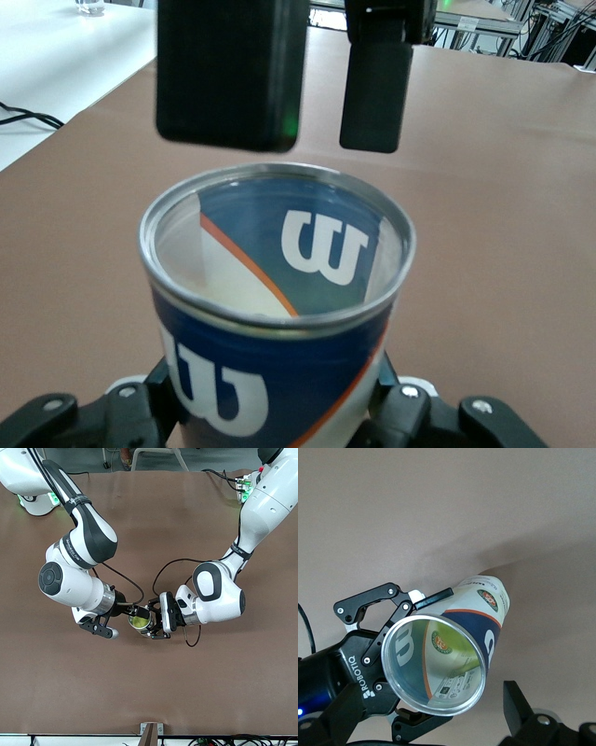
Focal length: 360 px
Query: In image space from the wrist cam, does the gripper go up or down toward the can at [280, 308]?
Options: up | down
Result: up
